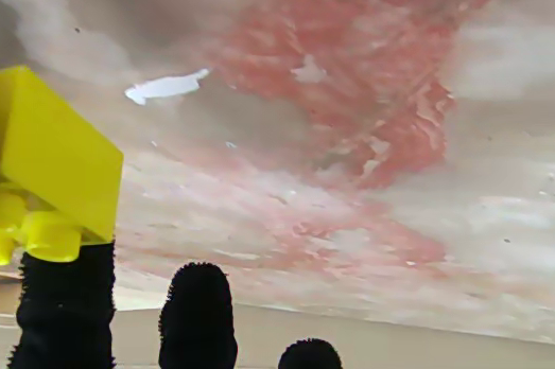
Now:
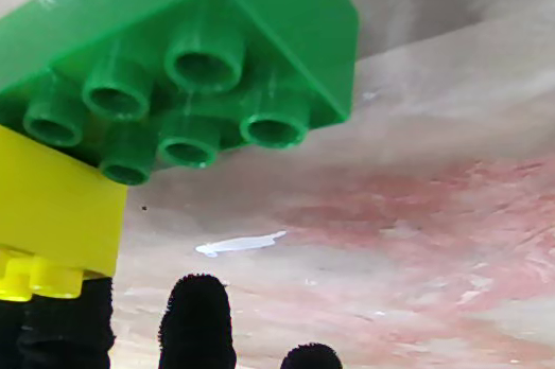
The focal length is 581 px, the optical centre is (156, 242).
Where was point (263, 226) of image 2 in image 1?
[187, 61]
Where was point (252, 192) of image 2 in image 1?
[177, 10]
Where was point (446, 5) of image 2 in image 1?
out of view
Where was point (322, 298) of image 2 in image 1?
[241, 169]
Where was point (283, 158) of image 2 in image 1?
out of view
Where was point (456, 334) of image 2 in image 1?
[360, 224]
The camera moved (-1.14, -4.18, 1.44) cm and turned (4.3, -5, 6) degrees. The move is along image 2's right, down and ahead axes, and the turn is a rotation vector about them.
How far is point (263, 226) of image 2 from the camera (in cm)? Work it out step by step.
Match in image 1: (187, 61)
Lens distortion: small
Corrected for the turn = (187, 61) rotated by (-4.3, 5, -6) degrees = (220, 102)
Shift in y = 102 − 226 = -124 px
Pixels from centre = 102 − 242 = -140 px
Depth = (focal length × move down − pixels from centre × move ahead) ÷ shift = (581 × (-4.18) − (-140) × 1.44) ÷ (-124) = (-2428.58 − (-201.6)) ÷ (-124) = -2226.98 ÷ (-124) = 18.0 cm
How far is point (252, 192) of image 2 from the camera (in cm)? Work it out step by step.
Match in image 1: (177, 10)
Lens distortion: small
Corrected for the turn = (177, 10) rotated by (-4.3, 5, -6) degrees = (205, 55)
Shift in y = 55 − 192 = -137 px
Pixels from centre = 55 − 242 = -187 px
Depth = (focal length × move down − pixels from centre × move ahead) ÷ shift = (581 × (-4.18) − (-187) × 1.44) ÷ (-137) = (-2428.58 − (-269.28)) ÷ (-137) = -2159.3 ÷ (-137) = 15.8 cm
